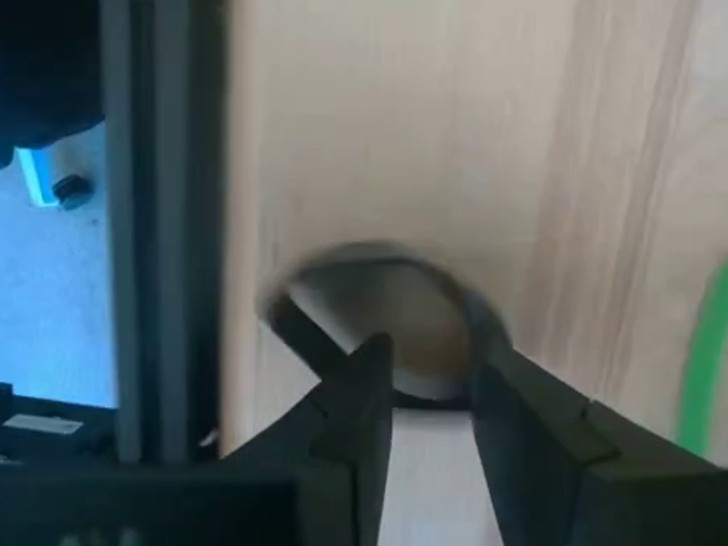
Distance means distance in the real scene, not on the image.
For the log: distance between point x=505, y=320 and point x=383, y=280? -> ~3.0 cm
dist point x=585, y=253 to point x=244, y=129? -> ~8.0 cm
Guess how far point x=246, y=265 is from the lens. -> ~12.5 cm
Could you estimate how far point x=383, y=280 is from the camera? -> ~11.8 cm
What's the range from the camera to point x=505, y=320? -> ~11.8 cm
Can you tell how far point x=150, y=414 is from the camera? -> ~13.6 cm
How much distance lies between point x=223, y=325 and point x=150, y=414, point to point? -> ~3.2 cm
